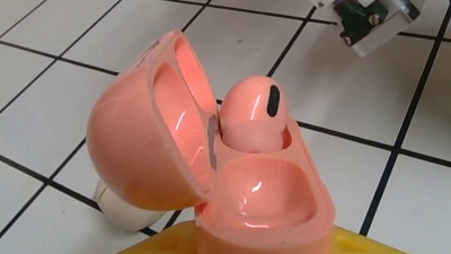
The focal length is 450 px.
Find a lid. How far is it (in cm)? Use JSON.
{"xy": [153, 120], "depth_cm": 5.7}
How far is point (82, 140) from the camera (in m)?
0.317
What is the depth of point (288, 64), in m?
0.323
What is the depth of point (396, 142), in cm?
25.6
